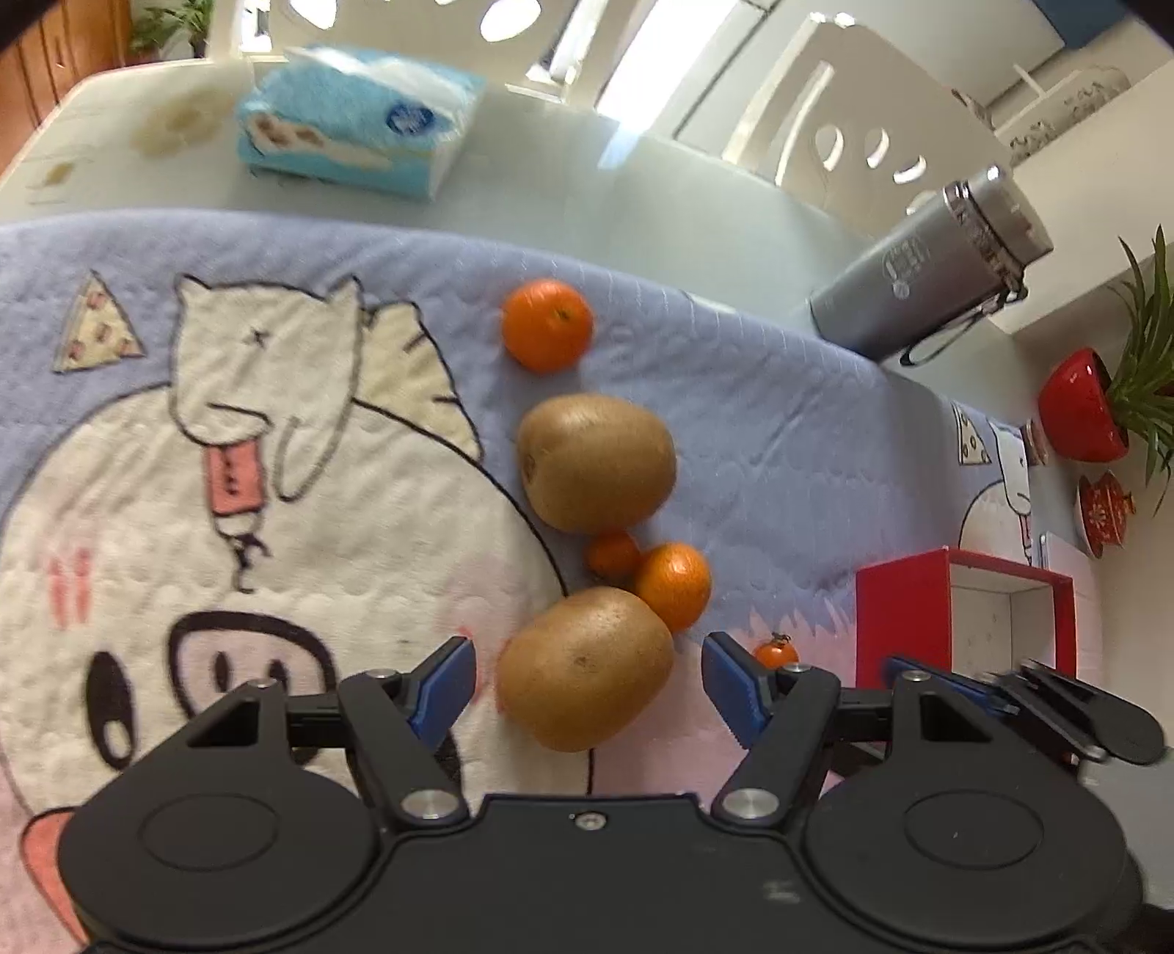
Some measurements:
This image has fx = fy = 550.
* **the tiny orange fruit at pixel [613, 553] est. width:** 22 mm.
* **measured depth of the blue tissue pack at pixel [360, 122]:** 220 mm.
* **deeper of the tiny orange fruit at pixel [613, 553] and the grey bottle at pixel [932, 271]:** The grey bottle.
